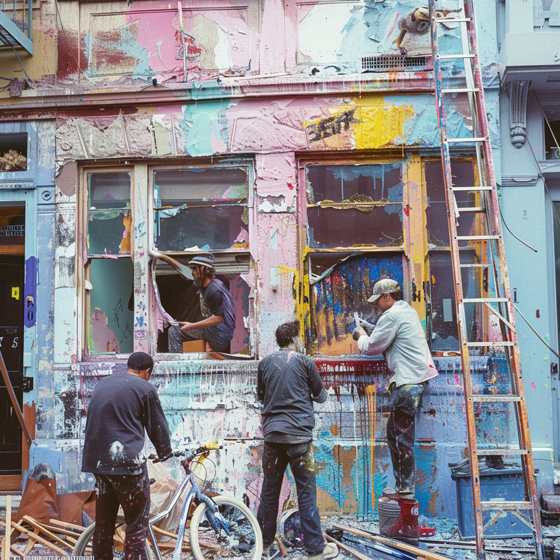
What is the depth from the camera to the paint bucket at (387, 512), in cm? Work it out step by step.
Edges: (384, 495), (386, 534)
Real size across the line of sight ≈ 33.0 cm
Size in the image = √((386 − 384)² + (534 − 495)²) = 39 px
Focal length ≈ 580 px
Depth = focal length × real size / size in the image = 580 × 33.0 / 39 = 490.8 cm
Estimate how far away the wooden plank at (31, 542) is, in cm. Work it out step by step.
Edges: (37, 528), (26, 555)
Real size across the line of sight ≈ 23.9 cm
Size in the image = √((37 − 26)² + (555 − 528)²) = 29 px
Depth = focal length × real size / size in the image = 580 × 23.9 / 29 = 478.0 cm
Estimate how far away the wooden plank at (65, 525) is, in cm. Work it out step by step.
Edges: (49, 520), (85, 529)
Real size across the line of sight ≈ 33.2 cm
Size in the image = √((85 − 49)² + (529 − 520)²) = 37 px
Depth = focal length × real size / size in the image = 580 × 33.2 / 37 = 520.4 cm
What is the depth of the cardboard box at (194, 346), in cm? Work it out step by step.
Edges: (182, 346), (205, 345)
Real size across the line of sight ≈ 24.7 cm
Size in the image = √((205 − 182)² + (346 − 345)²) = 23 px
Depth = focal length × real size / size in the image = 580 × 24.7 / 23 = 622.9 cm
